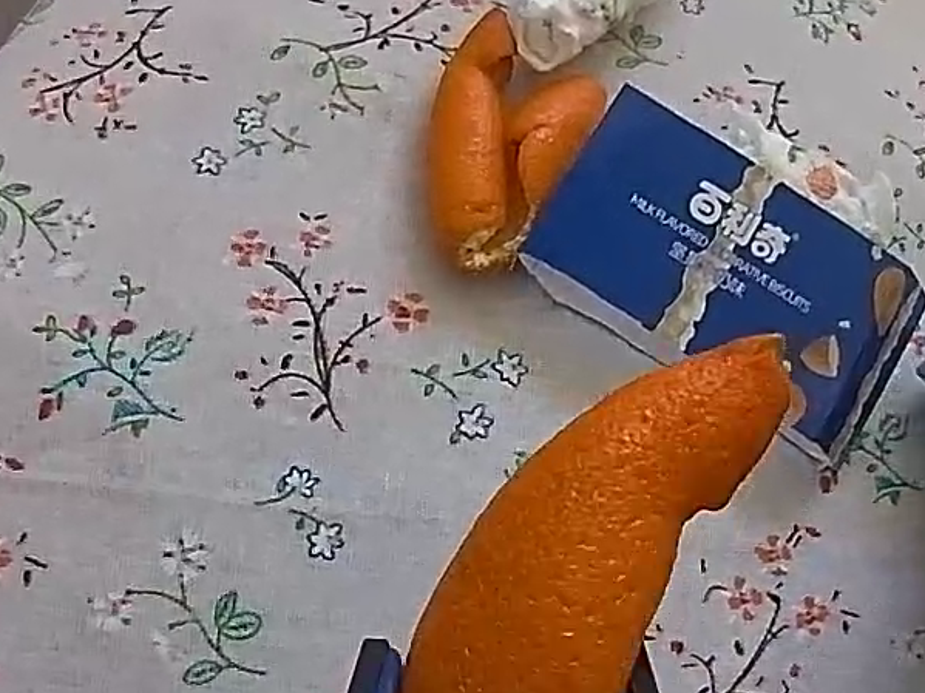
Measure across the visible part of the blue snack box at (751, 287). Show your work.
True size ≈ 9.9 cm
Edges: (565, 174), (888, 371)
Apparent size = √((888 - 565)² + (371 - 174)²) = 378 px
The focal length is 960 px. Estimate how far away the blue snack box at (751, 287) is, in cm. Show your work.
Depth = focal length · true size / apparent size = 960 · 9.9 / 378 = 25.1 cm
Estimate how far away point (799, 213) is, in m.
0.235
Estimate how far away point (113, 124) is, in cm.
24.3
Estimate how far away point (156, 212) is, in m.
0.235
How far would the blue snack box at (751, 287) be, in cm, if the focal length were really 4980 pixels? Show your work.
Depth = focal length · true size / apparent size = 4980 · 9.9 / 378 = 130.4 cm
